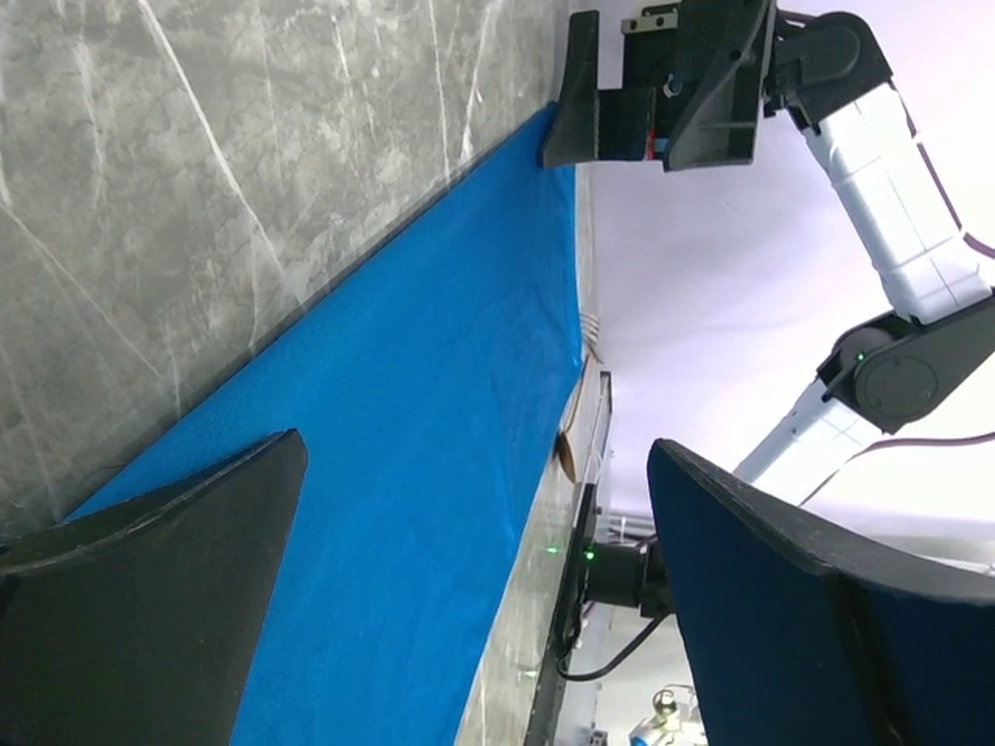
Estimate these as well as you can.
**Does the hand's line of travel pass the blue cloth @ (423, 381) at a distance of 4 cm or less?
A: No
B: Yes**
A

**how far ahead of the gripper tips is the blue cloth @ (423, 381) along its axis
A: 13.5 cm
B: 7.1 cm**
B

